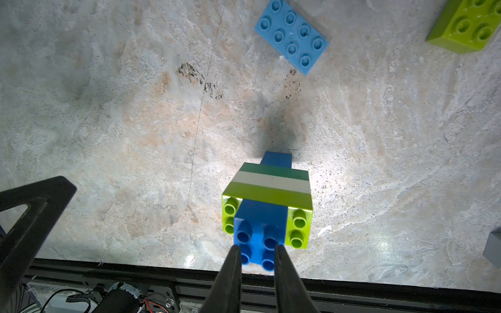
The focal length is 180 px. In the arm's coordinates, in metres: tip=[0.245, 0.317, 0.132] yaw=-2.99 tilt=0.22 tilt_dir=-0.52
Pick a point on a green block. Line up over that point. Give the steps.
Green block: at (300, 217)
Where the gripper would land: (258, 241)
Gap right in the image ≈ 0.024 m
Gap up in the image ≈ 0.006 m
Image right, in the arm's axes = (cos(yaw), sin(yaw)) = (cos(-2.99), sin(-2.99)) = (-0.989, -0.151)
Image up, in the arm's axes = (-sin(yaw), cos(yaw)) = (0.151, -0.989)
Move = gap right * image right + gap up * image up = 0.024 * (-0.989, -0.151) + 0.006 * (0.151, -0.989) = (-0.023, -0.010) m
Goal = tip + move = (0.245, 0.317) + (-0.023, -0.010) = (0.222, 0.307) m
Length of the move = sqrt((-0.023)^2 + (-0.010)^2) = 0.025 m
Lined up before moving (within 0.02 m)? 0.025 >= 0.02, so no
